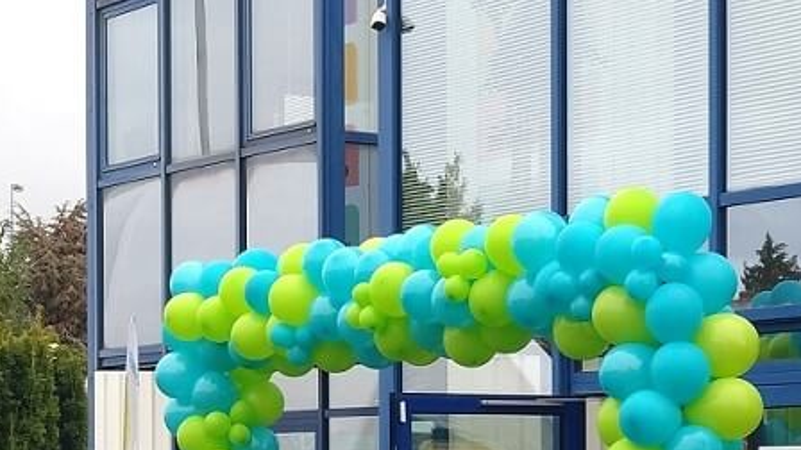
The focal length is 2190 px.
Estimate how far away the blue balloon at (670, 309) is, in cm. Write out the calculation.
Edge pixels: (673, 282), (673, 342)
True span ~ 19.9 cm
Apparent span = 342 - 282 = 60 px
Depth = focal length * true span / apparent span = 2190 * 19.9 / 60 = 726.4 cm
